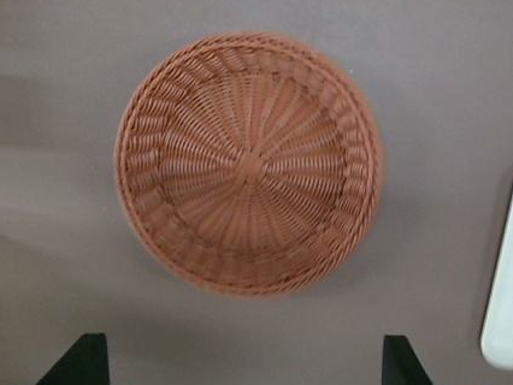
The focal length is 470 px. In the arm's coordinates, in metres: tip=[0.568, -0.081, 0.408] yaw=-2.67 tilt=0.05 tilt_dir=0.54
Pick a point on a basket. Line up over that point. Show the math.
Basket: at (249, 149)
Going straight down, the gripper lands at: (289, 179)
Error right in the image ≈ -0.047 m
Error up in the image ≈ 0.035 m
Image right, in the arm's axes = (cos(yaw), sin(yaw)) = (cos(-2.67), sin(-2.67)) = (-0.891, -0.454)
Image up, in the arm's axes = (-sin(yaw), cos(yaw)) = (0.454, -0.891)
Move = error right * image right + error up * image up = -0.047 * (-0.891, -0.454) + 0.035 * (0.454, -0.891) = (0.058, -0.010) m
New position = tip + move = (0.568, -0.081) + (0.058, -0.010) = (0.626, -0.091) m
Distance to move = sqrt(0.058^2 + (-0.010)^2) = 0.059 m
Lined up to begin with (within 0.02 m)? 0.059 >= 0.02, so no
